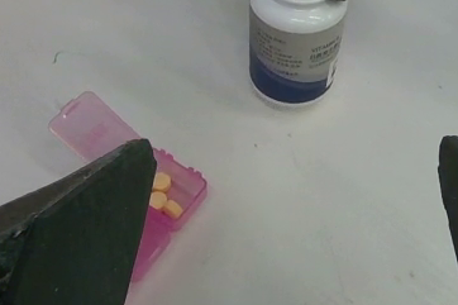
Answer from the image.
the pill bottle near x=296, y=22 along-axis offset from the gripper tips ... 3.6 in
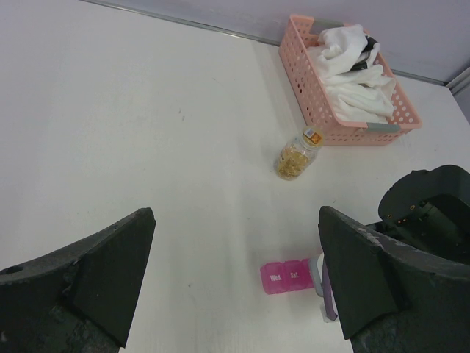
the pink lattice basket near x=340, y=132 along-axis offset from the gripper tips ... 11.9 in
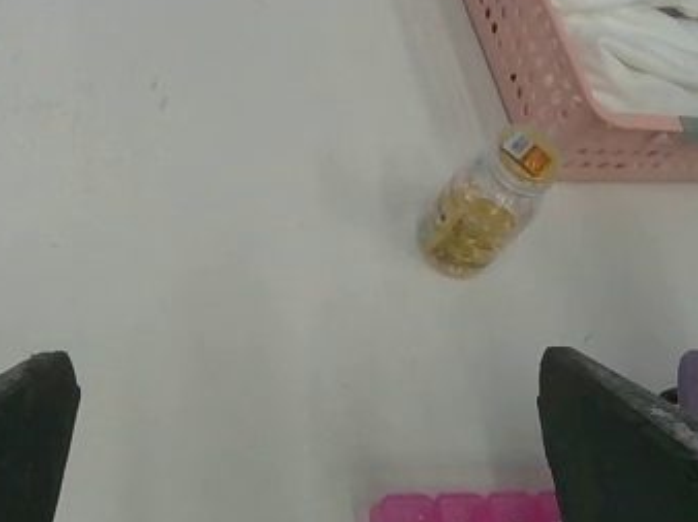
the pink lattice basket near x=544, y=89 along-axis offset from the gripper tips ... 13.4 in
